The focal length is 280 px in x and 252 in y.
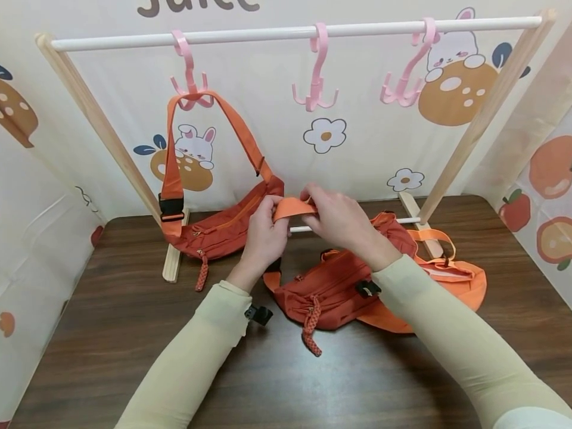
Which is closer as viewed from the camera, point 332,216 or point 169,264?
point 332,216

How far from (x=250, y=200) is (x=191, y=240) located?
0.157 meters

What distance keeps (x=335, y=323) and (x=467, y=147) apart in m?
0.417

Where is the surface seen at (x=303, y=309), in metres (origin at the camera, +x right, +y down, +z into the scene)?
(0.033, 0.200, 0.526)

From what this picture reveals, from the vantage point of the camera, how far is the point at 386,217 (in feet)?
1.918

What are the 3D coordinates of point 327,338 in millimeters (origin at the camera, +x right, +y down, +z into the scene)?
(76, 254, 510)

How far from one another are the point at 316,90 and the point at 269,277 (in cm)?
38.3

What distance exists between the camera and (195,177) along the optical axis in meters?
0.607

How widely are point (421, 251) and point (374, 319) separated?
23.3 centimetres

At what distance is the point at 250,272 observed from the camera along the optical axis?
1.389ft

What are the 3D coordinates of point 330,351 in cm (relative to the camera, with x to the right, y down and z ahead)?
(7.9, 27.2, 49.3)

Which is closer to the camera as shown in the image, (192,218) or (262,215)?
(262,215)

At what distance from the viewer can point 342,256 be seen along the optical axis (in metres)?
0.561

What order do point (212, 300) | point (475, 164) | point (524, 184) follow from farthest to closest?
1. point (475, 164)
2. point (524, 184)
3. point (212, 300)

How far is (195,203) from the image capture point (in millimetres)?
706

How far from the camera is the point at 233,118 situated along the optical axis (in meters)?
0.432

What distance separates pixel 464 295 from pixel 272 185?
1.510ft

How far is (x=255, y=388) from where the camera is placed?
0.453 meters

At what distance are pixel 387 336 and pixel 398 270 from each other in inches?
8.54

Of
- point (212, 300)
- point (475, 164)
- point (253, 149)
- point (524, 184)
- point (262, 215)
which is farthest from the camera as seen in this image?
point (475, 164)

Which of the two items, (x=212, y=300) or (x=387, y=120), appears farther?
(x=387, y=120)

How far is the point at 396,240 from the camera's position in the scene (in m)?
0.562

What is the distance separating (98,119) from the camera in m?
0.397
